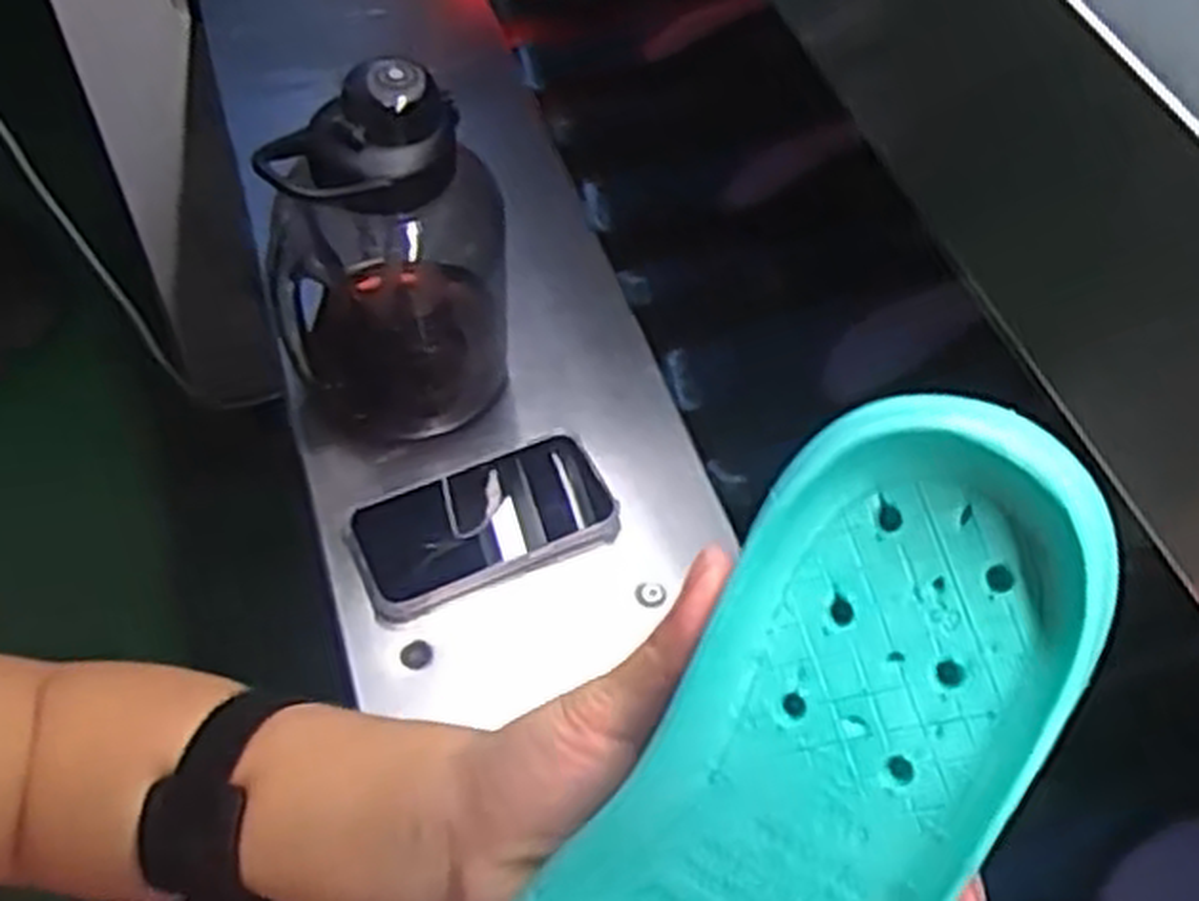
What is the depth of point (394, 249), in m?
0.60
